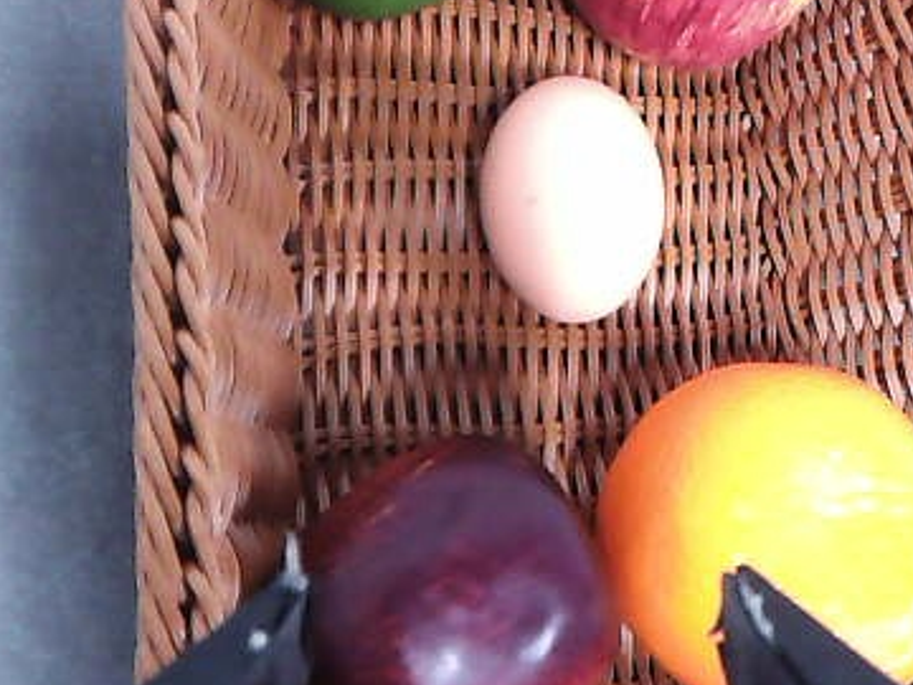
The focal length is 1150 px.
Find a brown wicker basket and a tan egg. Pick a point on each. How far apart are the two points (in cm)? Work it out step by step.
Brown wicker basket: pixel (330, 323), depth ≈ 27.3 cm
Tan egg: pixel (574, 189), depth ≈ 25.8 cm
Offset in the image plane ≈ 6.5 cm
Depth offset = 27.3 - 25.8 = 1.5 cm
Straight-line distance = sqrt(offset in the image plane^2 + depth offset^2) = sqrt(6.5^2 + 1.5^2) = 6.7 cm
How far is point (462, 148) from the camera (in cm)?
29.5
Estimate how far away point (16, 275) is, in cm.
26.5
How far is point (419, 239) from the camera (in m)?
0.29
